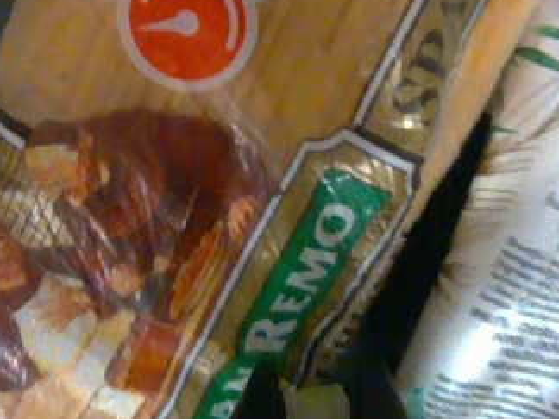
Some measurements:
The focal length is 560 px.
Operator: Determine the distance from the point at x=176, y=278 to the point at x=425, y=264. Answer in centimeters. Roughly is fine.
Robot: 5 centimeters
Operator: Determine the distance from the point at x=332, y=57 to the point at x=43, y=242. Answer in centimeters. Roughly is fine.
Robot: 6 centimeters
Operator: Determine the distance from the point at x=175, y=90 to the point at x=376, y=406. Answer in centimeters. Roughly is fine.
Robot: 6 centimeters
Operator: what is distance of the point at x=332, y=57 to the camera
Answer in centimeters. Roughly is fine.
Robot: 8 centimeters
